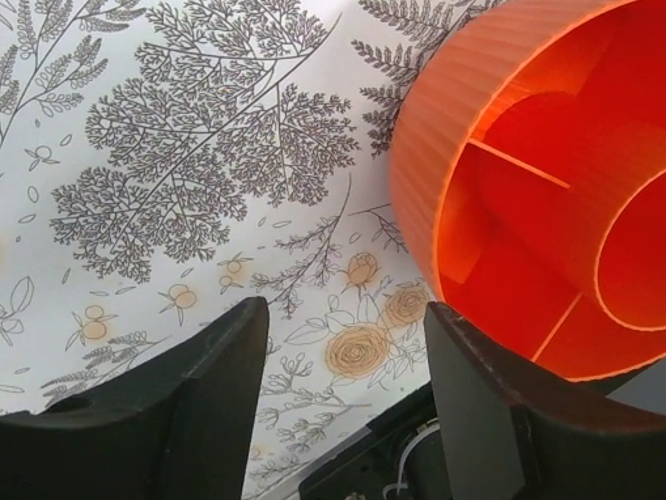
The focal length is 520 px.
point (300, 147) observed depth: 24 centimeters
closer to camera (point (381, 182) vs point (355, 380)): point (381, 182)
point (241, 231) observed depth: 25 centimeters
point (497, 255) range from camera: 24 centimeters
